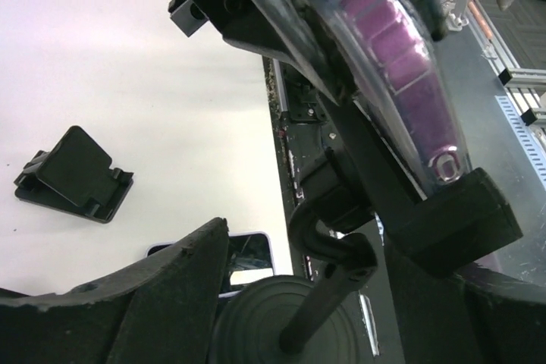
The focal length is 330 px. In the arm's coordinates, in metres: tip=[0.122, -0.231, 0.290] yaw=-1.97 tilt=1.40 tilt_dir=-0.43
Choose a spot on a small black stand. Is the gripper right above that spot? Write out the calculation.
Small black stand: pixel (73, 176)
Going straight down, the gripper lands at: (265, 312)
Gap right in the image ≈ -0.218 m
Gap up in the image ≈ 0.122 m
Image right, in the arm's axes = (cos(yaw), sin(yaw)) = (cos(-1.97), sin(-1.97)) = (-0.389, -0.921)
Image up, in the arm's axes = (-sin(yaw), cos(yaw)) = (0.921, -0.389)
Move = gap right · image right + gap up · image up = -0.218 · (-0.389, -0.921) + 0.122 · (0.921, -0.389) = (0.197, 0.153) m
Target = tip + move = (0.122, -0.231) + (0.197, 0.153) = (0.319, -0.078) m
Length of the move = √(0.197² + 0.153²) = 0.249 m
Lined up (within 0.02 m)? 0.249 ≥ 0.02, so no
